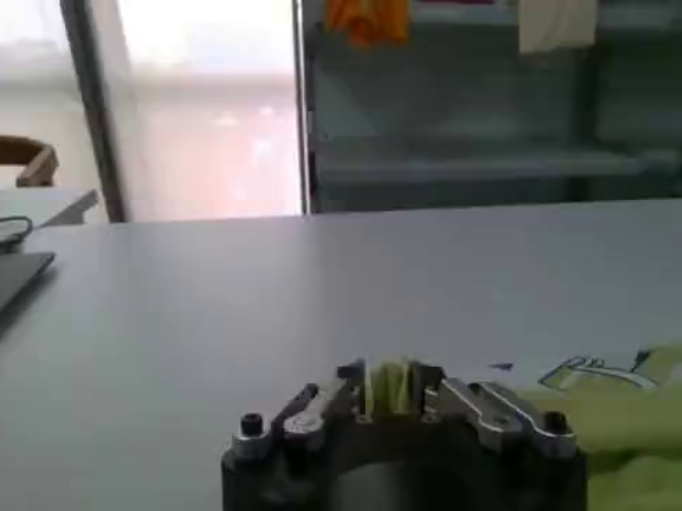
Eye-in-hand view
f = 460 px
Query: Find the difference in distance from the camera, point 282,107 versus the counter near 334,278. Roughly is fine.
Result: by 1.2 metres
Query: Work out how far point 270,208 is from the camera's viewpoint. Roughly is fine.
Result: Roughly 1.7 metres from the viewpoint.
Query: Please report how much more distance separates the camera from point 520,200 than from point 118,435. Roughly is fine.
Result: The gap is 1.3 metres.
Query: Who's closer to the camera, point 102,150 or point 657,67?
Result: Point 657,67 is closest.
Query: Tell me the distance from the camera to point 21,70. Roughly is fine.
Result: Point 21,70 sits about 1.5 metres away.
Query: Quick check: how far is point 118,435 from point 102,150? Roughly is fine.
Result: My estimate is 1.6 metres.
